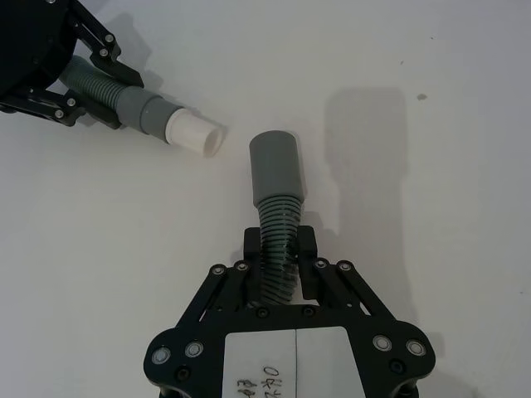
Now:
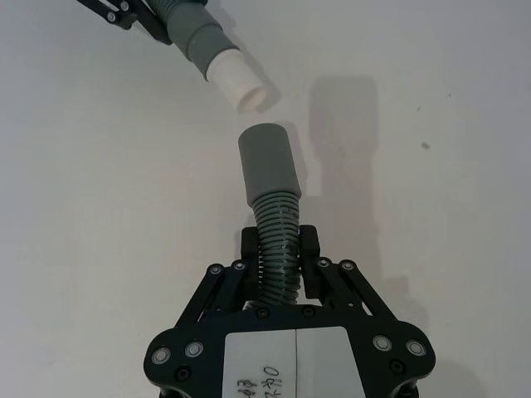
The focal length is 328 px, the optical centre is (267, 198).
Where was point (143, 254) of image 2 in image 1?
[142, 306]
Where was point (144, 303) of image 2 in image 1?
hidden
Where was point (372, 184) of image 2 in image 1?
[366, 156]
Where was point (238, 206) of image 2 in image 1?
[228, 224]
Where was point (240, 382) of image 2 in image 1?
on the gripper
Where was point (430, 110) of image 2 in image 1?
[403, 61]
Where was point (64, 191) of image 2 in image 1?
[51, 263]
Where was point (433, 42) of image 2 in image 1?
out of view
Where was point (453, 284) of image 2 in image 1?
[499, 239]
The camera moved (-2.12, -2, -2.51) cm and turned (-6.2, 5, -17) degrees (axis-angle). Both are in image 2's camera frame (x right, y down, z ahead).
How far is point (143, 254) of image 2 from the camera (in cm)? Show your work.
Match in image 1: (142, 306)
Lens distortion: small
Without the rotation = (142, 306) rotated by (6.2, -5, 17) degrees = (90, 226)
Disparity in x = 90 - 143 = -53 px
Pixels from centre = 90 - 267 = -177 px
Depth = (focal length × move right - pixels from centre × move ahead) / disparity = (328 × (-2.12) - (-177) × (-2.51)) / (-53) = (-695.36 - 444.27) / (-53) = -1139.63 / (-53) = 21.5 cm
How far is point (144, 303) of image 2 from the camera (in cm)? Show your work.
Match in image 1: hidden, so can't triangulate
Depth by eye ≈ 20.3 cm
